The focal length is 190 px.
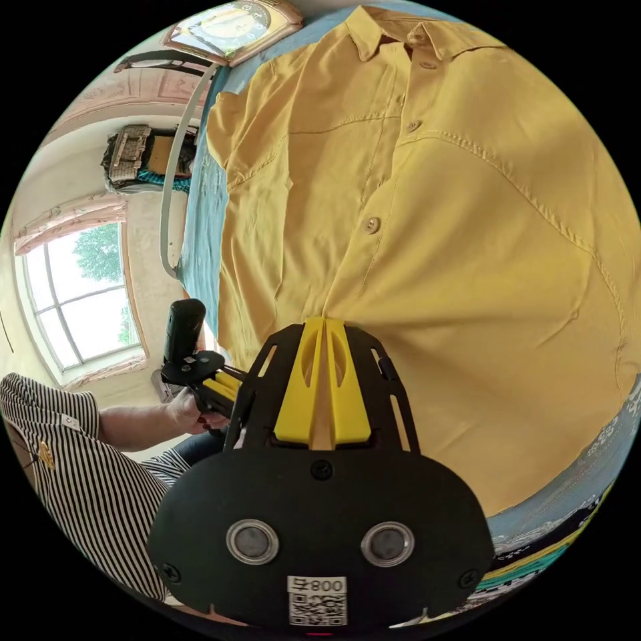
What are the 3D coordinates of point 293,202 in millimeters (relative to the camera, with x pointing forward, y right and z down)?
(168, -29, -129)

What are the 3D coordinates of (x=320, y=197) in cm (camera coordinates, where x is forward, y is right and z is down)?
(15.2, -0.1, -12.2)

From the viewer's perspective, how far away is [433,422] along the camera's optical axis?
129 mm

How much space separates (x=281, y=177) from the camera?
0.165 meters

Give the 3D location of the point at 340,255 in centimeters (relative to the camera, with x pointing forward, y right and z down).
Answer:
(15.6, 1.6, -6.3)

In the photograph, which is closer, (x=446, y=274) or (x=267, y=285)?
(x=446, y=274)

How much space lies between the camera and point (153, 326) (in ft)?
8.310

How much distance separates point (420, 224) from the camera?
10.0 cm

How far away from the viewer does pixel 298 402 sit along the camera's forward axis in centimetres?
7.0

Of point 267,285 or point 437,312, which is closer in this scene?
point 437,312

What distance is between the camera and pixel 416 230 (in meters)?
0.103

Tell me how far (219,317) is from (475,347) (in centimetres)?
39.7

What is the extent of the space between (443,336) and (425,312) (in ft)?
0.067

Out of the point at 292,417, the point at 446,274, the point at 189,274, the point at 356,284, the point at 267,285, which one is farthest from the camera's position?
the point at 189,274

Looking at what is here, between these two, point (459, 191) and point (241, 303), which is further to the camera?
point (241, 303)

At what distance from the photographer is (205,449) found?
1.050 feet

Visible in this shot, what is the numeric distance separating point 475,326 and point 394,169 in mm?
124

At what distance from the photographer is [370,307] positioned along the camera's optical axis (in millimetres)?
137

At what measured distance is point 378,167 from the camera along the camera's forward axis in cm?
11.0

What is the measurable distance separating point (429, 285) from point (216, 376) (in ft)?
0.762

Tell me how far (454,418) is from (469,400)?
2.2 cm

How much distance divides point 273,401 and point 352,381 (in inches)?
1.38

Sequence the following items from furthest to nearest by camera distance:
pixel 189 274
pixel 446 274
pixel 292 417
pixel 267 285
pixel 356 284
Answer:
1. pixel 189 274
2. pixel 267 285
3. pixel 356 284
4. pixel 446 274
5. pixel 292 417
